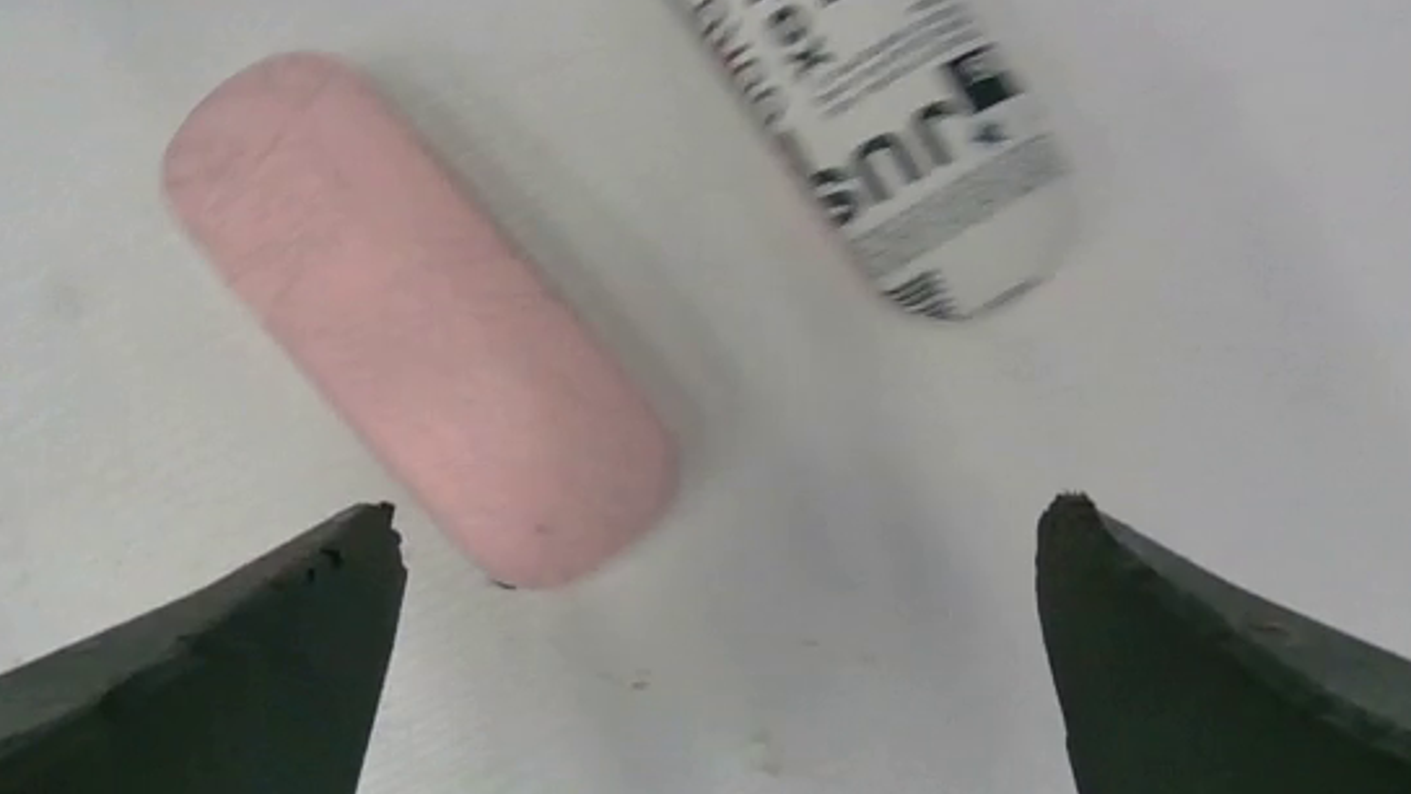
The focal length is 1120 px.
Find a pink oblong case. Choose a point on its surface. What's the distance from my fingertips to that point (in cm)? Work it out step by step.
Where the fingertips would meet: at (694, 507), depth ~ 14.9 cm
Pink oblong case: at (452, 359), depth ~ 28.1 cm
Ahead = object depth - fingertip depth = 28.1 - 14.9 = 13.2 cm
Right of the fingertips ~ -6.2 cm
Down from the fingertips ~ -2.2 cm
Total distance = sqrt(ahead**2 + right**2 + down**2) = sqrt(13.2**2 + (-6.2)**2 + (-2.2)**2) = 14.7 cm
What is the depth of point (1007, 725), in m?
0.300
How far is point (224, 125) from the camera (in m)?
0.302
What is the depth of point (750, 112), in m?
0.322
